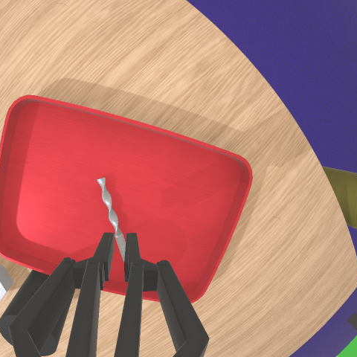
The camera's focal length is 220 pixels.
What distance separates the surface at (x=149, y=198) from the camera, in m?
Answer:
~0.197 m
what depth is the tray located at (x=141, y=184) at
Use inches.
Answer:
~7.6 in
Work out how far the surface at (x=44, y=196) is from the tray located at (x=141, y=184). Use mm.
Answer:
~90 mm
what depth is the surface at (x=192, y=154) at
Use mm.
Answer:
~199 mm
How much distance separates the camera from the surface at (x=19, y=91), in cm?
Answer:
~15.6 cm
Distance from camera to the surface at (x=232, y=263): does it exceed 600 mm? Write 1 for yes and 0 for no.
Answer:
0
